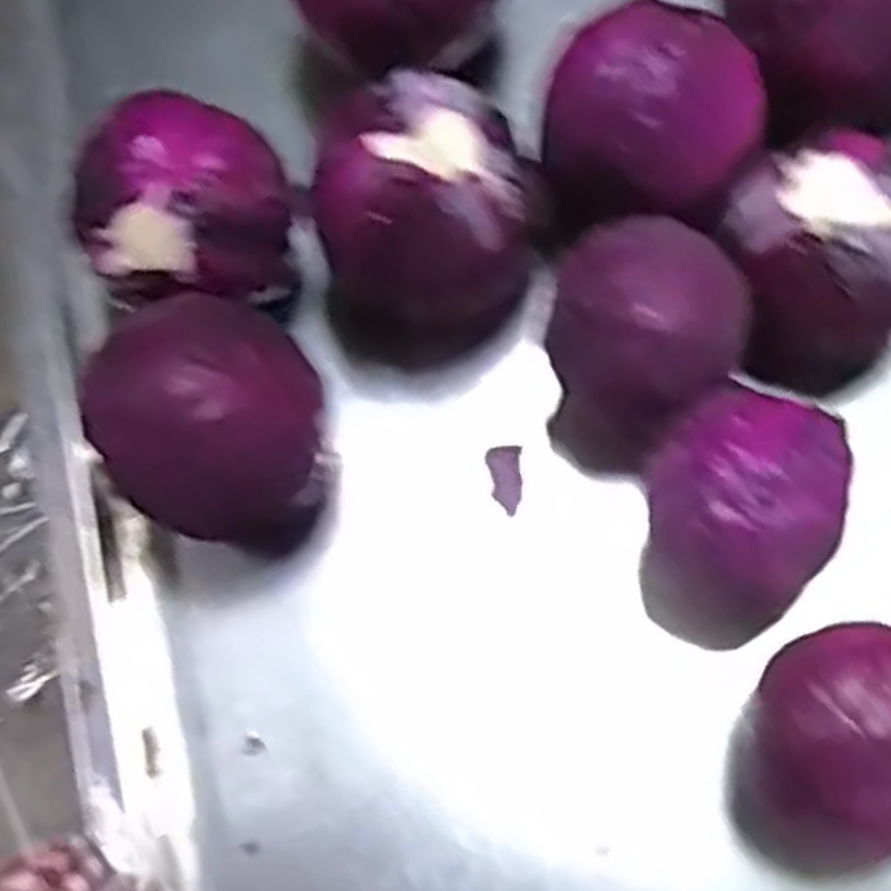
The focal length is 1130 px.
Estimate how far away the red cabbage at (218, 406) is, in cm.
50.6
